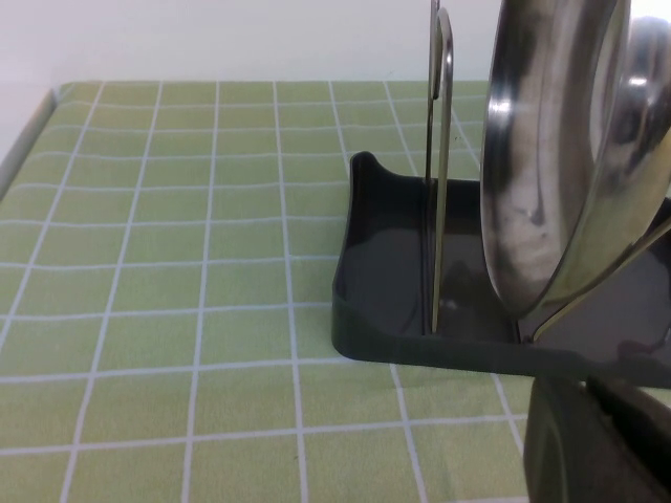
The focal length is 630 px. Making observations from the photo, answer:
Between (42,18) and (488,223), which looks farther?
(42,18)

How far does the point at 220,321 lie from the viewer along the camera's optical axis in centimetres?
35.7

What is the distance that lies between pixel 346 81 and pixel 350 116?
0.063 metres

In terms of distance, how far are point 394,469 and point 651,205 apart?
15.5 cm

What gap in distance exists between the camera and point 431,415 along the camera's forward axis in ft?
1.023

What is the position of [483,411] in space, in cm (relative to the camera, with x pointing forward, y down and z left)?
(31.5, 7.5, -7.5)

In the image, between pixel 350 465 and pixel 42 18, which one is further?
pixel 42 18

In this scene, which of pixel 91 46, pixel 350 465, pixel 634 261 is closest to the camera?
pixel 350 465

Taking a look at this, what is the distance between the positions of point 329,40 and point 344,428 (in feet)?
1.289

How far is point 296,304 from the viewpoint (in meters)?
0.370

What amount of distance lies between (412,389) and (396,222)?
0.144 meters

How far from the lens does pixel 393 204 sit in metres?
0.443

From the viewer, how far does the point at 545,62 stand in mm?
341

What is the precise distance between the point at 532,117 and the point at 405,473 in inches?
8.03

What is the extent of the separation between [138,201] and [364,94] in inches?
9.97

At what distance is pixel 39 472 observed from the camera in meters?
0.281

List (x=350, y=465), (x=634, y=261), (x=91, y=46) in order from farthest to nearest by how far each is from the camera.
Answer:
(x=91, y=46)
(x=634, y=261)
(x=350, y=465)

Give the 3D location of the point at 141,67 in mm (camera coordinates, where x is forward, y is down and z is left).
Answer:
(588, -178, 175)

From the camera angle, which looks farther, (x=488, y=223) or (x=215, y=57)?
(x=215, y=57)

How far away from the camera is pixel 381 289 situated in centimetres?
38.2

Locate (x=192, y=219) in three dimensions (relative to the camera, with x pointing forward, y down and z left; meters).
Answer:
(0.432, -0.028, 0.095)

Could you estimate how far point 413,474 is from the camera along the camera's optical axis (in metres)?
0.286

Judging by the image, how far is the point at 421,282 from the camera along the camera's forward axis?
1.269 feet
